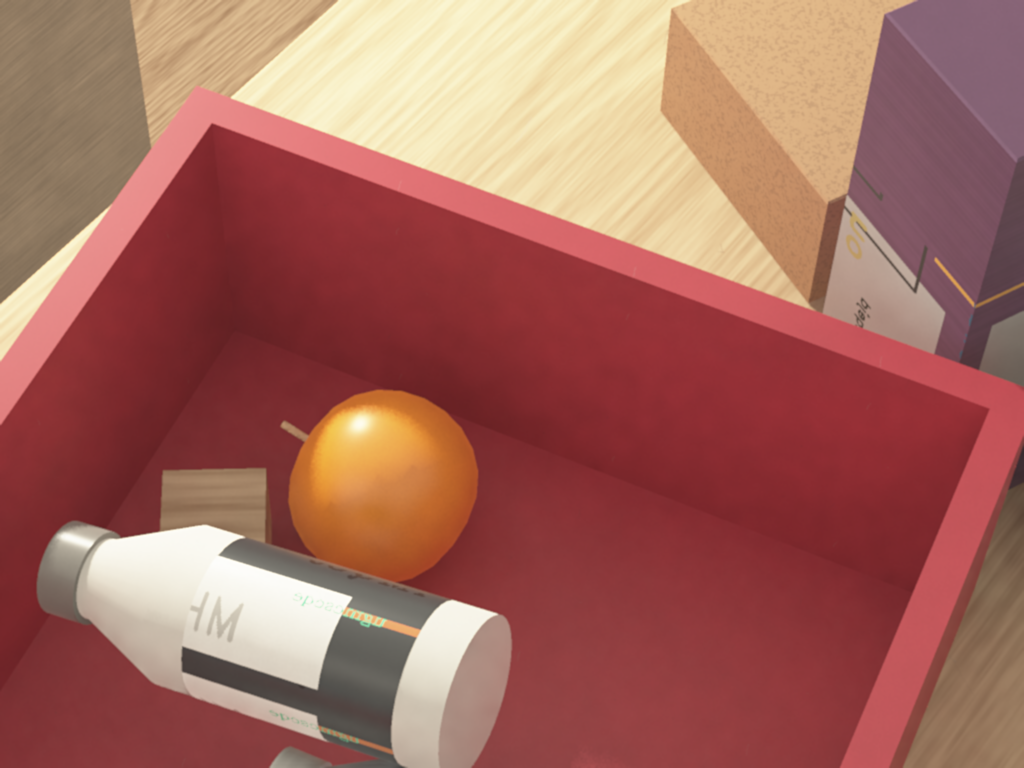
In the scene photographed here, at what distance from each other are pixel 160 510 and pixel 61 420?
0.087 meters

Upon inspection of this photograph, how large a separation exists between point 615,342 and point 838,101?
15.8 cm

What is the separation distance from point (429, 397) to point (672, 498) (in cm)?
9.7

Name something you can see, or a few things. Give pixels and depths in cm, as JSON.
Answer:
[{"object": "bottle", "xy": [289, 638], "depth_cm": 73.3}]

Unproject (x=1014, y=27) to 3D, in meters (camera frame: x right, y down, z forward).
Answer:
(0.152, -0.108, 0.758)

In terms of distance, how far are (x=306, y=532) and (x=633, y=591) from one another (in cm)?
11.9

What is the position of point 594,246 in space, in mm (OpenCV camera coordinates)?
(27, -45, 818)

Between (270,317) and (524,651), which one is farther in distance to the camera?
(270,317)

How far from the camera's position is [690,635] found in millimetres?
869

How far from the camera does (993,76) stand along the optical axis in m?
0.746

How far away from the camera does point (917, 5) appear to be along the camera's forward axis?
2.502ft

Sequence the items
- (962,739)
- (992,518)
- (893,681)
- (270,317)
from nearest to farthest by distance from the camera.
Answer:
(893,681) < (992,518) < (962,739) < (270,317)

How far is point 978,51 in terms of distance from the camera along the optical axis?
0.752m

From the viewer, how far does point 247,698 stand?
0.743m

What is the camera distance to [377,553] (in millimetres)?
836

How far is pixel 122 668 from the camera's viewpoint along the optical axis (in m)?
0.856

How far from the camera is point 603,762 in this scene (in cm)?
84.0

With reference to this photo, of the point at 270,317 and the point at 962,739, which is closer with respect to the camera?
the point at 962,739
